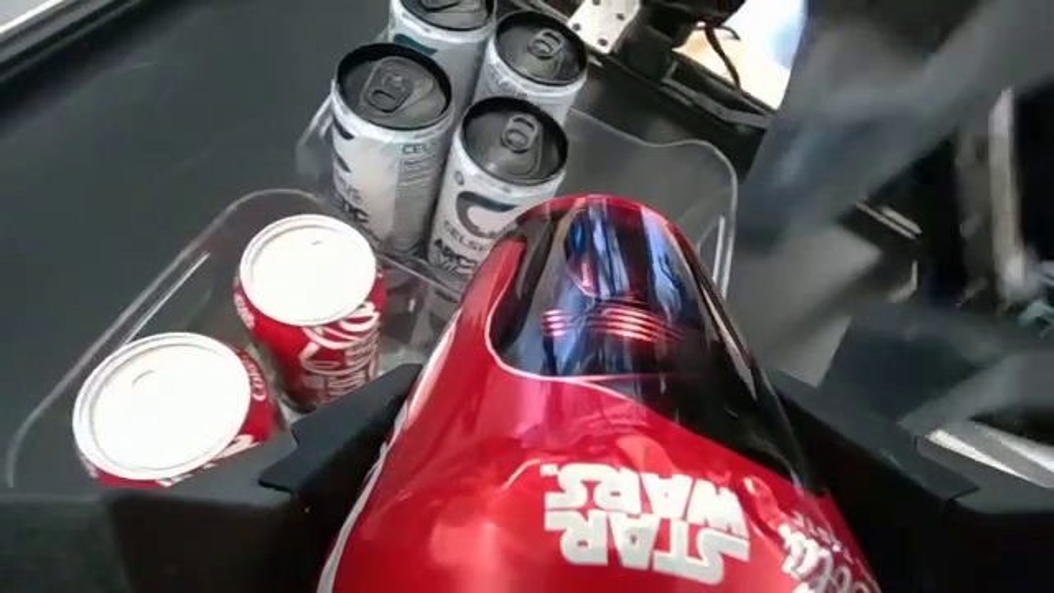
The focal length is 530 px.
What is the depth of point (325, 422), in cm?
7.6
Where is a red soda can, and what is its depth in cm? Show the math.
Position in the image: (308, 282)
Edges: (255, 337), (380, 270)
Apparent size = √((380 - 255)² + (337 - 270)²) = 142 px
Physical size ≈ 6.0 cm
Depth = focal length · physical size / apparent size = 530 · 6.0 / 142 = 22.4 cm
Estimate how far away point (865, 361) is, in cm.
15.1
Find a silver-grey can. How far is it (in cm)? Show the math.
Position in the image: (536, 58)
Edges: (484, 51), (585, 76)
Apparent size = √((585 - 484)² + (76 - 51)²) = 104 px
Physical size ≈ 5.6 cm
Depth = focal length · physical size / apparent size = 530 · 5.6 / 104 = 28.5 cm
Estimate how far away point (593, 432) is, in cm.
6.1
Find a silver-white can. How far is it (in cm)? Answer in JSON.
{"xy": [389, 96], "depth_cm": 24.9}
